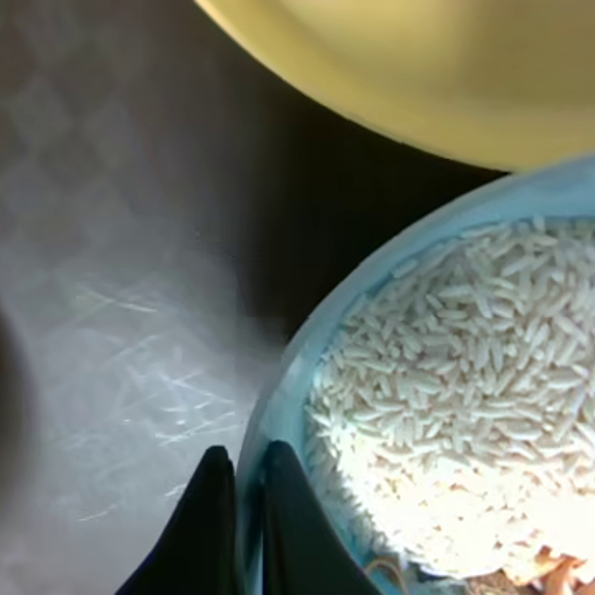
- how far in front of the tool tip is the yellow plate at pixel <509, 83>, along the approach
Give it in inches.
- approximately 1.4 inches
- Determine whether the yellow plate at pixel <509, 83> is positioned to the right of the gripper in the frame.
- yes
